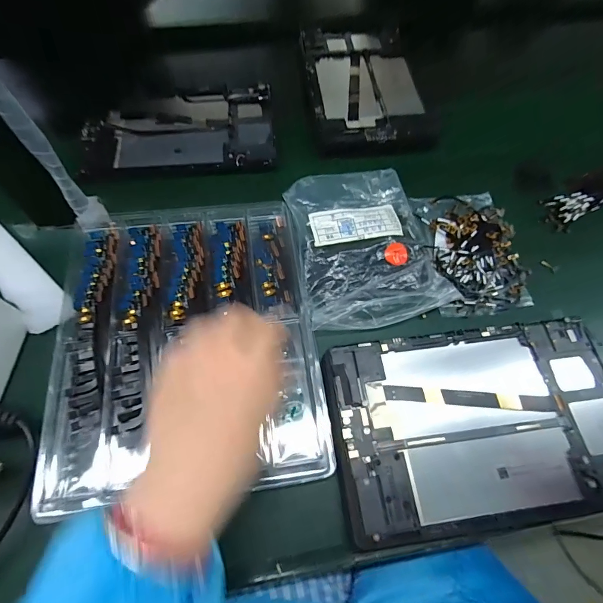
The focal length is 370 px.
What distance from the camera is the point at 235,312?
0.249 metres

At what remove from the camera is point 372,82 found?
507mm

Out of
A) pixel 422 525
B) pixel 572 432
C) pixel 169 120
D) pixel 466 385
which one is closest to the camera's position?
pixel 422 525

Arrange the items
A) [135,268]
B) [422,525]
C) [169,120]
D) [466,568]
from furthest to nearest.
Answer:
[169,120] > [466,568] > [135,268] > [422,525]

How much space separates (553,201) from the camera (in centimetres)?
43.7

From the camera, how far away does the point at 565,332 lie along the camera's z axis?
0.338 metres

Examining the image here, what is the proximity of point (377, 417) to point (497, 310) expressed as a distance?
7.08 inches

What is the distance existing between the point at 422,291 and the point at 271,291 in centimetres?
14.7

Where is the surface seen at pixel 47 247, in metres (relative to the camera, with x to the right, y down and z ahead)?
(-0.263, -0.056, 0.381)

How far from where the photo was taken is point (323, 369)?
0.327 m

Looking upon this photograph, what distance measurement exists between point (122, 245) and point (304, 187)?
7.72 inches

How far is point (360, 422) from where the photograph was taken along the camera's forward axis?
0.971ft

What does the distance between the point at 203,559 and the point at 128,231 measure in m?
0.302

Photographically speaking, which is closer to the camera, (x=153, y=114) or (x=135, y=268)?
(x=135, y=268)

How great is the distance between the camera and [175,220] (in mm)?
386

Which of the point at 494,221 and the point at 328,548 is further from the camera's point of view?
the point at 494,221

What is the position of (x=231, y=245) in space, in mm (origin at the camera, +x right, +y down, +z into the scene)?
(-71, -57, 373)

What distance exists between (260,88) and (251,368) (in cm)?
43.9

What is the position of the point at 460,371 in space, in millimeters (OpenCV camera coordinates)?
(344, 152, 796)

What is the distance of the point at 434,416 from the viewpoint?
299 millimetres

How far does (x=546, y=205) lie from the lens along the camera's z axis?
0.434 m

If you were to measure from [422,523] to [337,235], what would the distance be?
0.260 meters

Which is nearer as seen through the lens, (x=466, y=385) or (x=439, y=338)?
(x=439, y=338)
